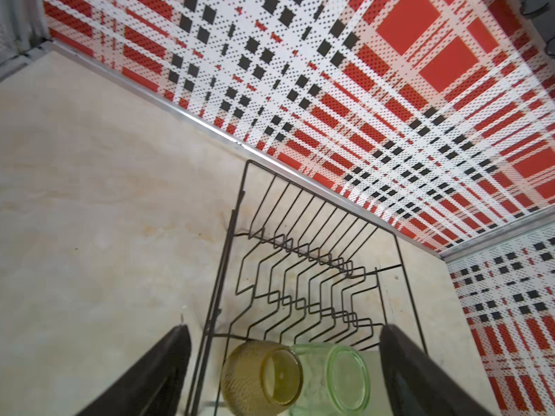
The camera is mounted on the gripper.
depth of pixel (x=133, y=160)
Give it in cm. 37.9 cm
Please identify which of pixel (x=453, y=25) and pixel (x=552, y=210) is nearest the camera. pixel (x=453, y=25)
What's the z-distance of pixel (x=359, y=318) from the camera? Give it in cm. 46.6 cm
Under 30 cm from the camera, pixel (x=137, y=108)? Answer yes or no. no
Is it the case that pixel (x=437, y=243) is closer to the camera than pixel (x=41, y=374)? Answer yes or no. no
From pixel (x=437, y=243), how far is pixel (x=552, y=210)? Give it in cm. 29.1 cm
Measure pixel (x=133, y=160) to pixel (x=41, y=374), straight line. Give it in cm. 26.5 cm
